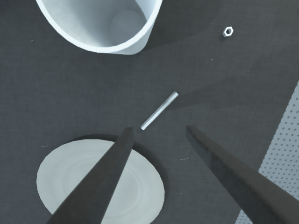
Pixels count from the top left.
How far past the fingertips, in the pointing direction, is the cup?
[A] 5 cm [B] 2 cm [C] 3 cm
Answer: A
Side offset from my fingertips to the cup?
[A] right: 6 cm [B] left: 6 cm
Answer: B
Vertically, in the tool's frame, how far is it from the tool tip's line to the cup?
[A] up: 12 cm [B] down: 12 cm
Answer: A
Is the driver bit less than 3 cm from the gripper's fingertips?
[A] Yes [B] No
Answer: B
